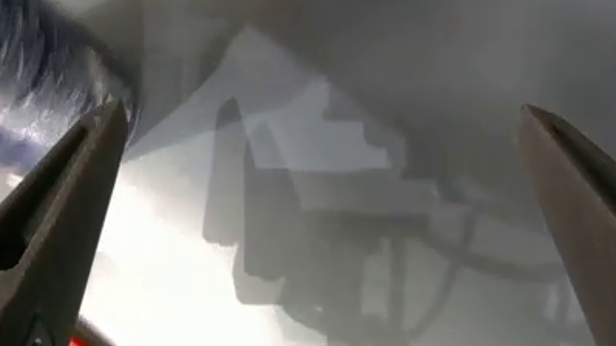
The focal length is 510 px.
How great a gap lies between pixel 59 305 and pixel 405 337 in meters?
0.165

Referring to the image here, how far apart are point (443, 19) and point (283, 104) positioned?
0.091 m

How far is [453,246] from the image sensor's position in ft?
0.751

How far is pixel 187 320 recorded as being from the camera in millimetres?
216

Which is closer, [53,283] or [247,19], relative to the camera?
[53,283]

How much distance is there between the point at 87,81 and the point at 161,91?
0.083 meters

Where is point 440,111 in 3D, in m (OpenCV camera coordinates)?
(0.062, -0.029, 0.239)

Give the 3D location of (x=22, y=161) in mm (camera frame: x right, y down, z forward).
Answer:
(-92, -4, 158)

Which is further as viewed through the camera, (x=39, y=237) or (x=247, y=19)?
(x=247, y=19)

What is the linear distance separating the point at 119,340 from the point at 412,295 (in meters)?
0.126

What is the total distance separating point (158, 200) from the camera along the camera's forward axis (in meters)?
0.223

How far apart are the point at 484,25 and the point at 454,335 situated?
146mm

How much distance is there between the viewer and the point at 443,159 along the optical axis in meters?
0.235

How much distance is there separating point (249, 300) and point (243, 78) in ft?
0.329

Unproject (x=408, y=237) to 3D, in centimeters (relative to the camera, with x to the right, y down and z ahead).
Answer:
(4.4, 2.8, 22.8)

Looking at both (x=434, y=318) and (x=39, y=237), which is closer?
(x=39, y=237)

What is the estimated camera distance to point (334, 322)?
22.0 cm

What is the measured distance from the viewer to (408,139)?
236mm

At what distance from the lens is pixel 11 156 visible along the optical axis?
0.152m

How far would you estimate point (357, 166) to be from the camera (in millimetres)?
232

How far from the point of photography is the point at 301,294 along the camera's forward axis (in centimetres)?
22.1
